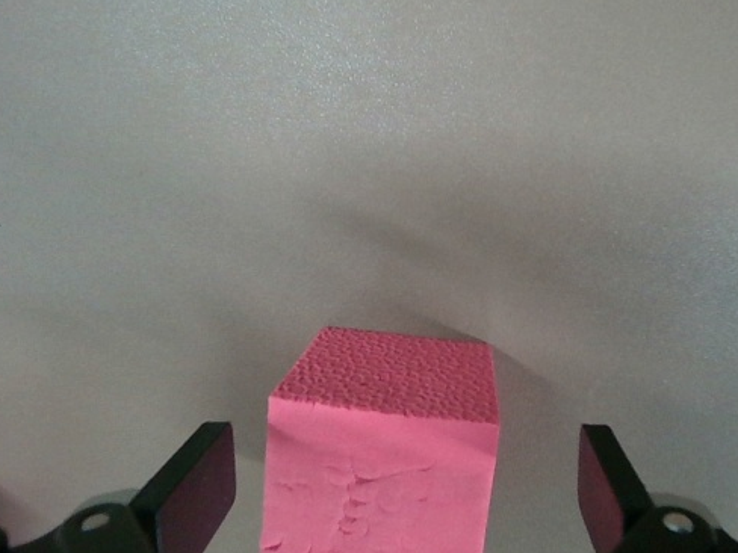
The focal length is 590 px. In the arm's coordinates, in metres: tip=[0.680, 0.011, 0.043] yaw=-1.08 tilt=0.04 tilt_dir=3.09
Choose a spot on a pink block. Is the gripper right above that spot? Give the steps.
Pink block: pixel (383, 419)
Where the gripper would land: (406, 457)
Offset right in the picture ≈ -0.004 m
Offset up in the picture ≈ 0.018 m
Picture right, in the arm's axes = (cos(yaw), sin(yaw)) = (cos(-1.08), sin(-1.08)) = (0.471, -0.882)
Picture up, in the arm's axes = (-sin(yaw), cos(yaw)) = (0.882, 0.471)
Move = offset right * picture right + offset up * picture up = -0.004 * (0.471, -0.882) + 0.018 * (0.882, 0.471) = (0.014, 0.012) m
New position = tip + move = (0.680, 0.011) + (0.014, 0.012) = (0.694, 0.023) m
Length of the move = sqrt(0.014^2 + 0.012^2) = 0.018 m
Lined up (within 0.02 m)? 0.018 < 0.02, so yes
